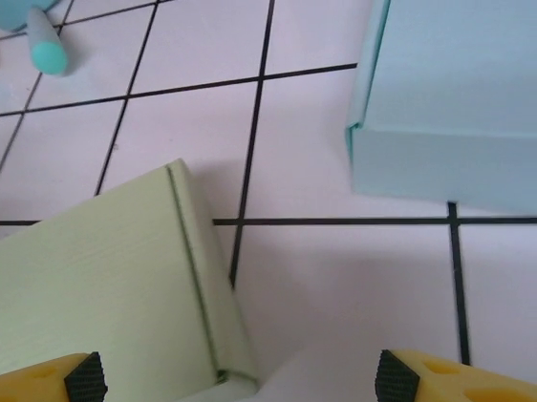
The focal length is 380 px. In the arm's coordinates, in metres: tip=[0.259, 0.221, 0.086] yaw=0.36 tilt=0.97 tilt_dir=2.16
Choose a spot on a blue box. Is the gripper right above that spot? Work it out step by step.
Blue box: at (452, 95)
Spot straight below the gripper: (297, 393)
Error right in the image ≈ 0.077 m
Error up in the image ≈ 0.100 m
Image right, in the arm's axes = (cos(yaw), sin(yaw)) = (cos(0.36), sin(0.36)) = (0.936, 0.352)
Image up, in the arm's axes = (-sin(yaw), cos(yaw)) = (-0.352, 0.936)
Move = error right × image right + error up × image up = 0.077 × (0.936, 0.352) + 0.100 × (-0.352, 0.936) = (0.037, 0.121) m
Goal = tip + move = (0.259, 0.221) + (0.037, 0.121) = (0.296, 0.342) m
Length of the move = √(0.037² + 0.121²) = 0.127 m
Lined up (within 0.02 m)? 0.127 ≥ 0.02, so no
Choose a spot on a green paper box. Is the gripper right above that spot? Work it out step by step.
Green paper box: at (89, 285)
Spot straight below the gripper: (297, 393)
Error right in the image ≈ -0.081 m
Error up in the image ≈ 0.043 m
Image right, in the arm's axes = (cos(yaw), sin(yaw)) = (cos(0.36), sin(0.36)) = (0.936, 0.352)
Image up, in the arm's axes = (-sin(yaw), cos(yaw)) = (-0.352, 0.936)
Move = error right × image right + error up × image up = -0.081 × (0.936, 0.352) + 0.043 × (-0.352, 0.936) = (-0.091, 0.012) m
Goal = tip + move = (0.259, 0.221) + (-0.091, 0.012) = (0.168, 0.233) m
Length of the move = √((-0.091)² + 0.012²) = 0.092 m
Lined up (within 0.02 m)? 0.092 ≥ 0.02, so no
